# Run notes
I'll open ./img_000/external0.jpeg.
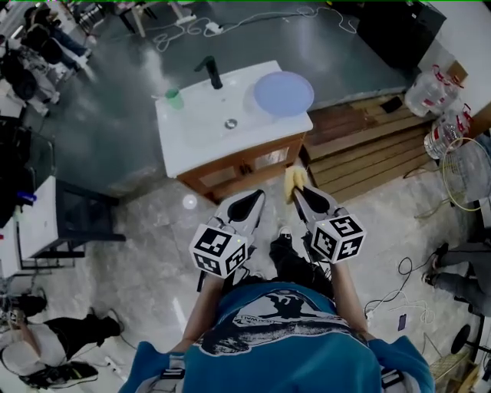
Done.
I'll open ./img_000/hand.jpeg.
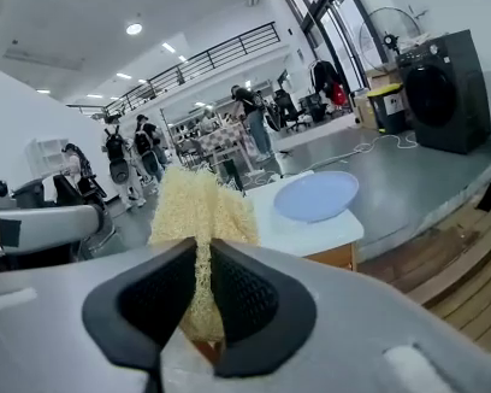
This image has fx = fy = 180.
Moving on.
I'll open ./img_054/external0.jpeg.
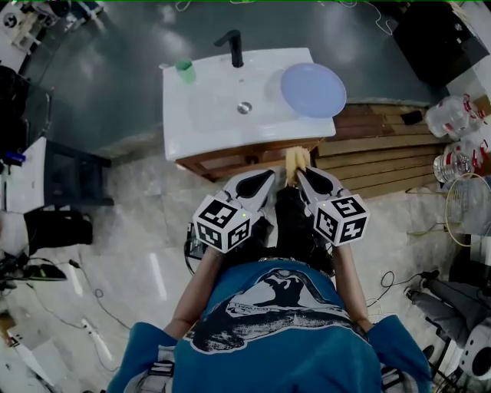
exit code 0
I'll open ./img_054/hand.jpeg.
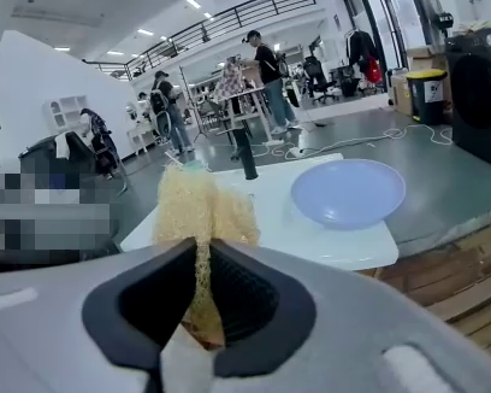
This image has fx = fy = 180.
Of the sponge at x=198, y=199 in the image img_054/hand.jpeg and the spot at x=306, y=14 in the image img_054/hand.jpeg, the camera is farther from the spot at x=306, y=14 in the image img_054/hand.jpeg.
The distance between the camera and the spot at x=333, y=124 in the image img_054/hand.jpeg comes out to 7.7 ft.
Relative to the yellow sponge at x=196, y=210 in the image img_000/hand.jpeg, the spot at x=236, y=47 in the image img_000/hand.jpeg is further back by 15.3 ft.
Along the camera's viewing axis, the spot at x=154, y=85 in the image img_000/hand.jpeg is 18.4 ft out.
